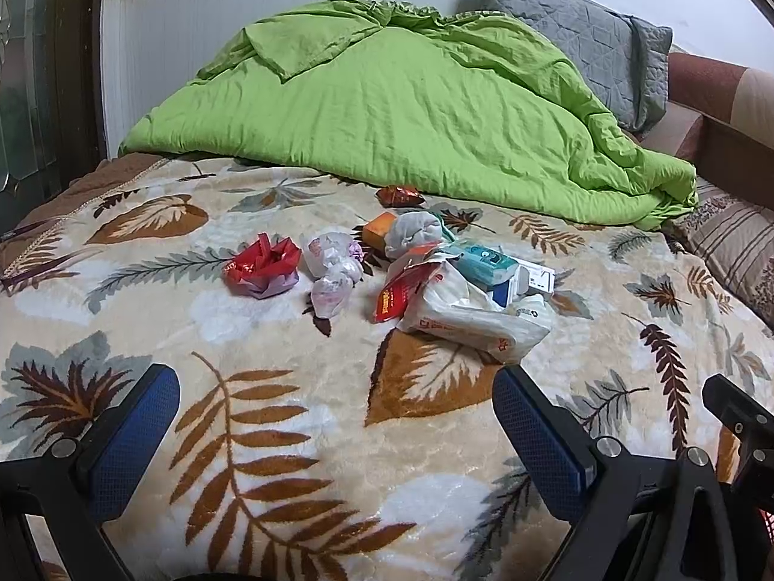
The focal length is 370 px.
### To move the red wrapper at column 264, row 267 away from the middle of the image, do I slide it left or right?
Left.

### Compared with the left side of the image, does the right side show more or less of the red wrapper?
Less.

